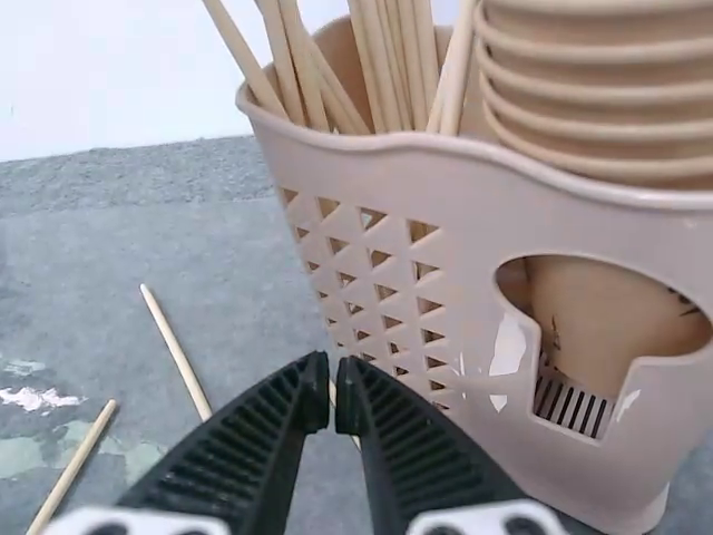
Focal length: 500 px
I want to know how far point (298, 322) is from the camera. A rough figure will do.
About 12 inches

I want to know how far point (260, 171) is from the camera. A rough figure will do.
About 16 inches

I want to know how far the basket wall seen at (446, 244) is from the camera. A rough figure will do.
About 5 inches

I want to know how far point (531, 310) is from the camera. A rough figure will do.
About 6 inches

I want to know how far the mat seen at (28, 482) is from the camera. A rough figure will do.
About 10 inches

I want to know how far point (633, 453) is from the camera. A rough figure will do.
About 6 inches

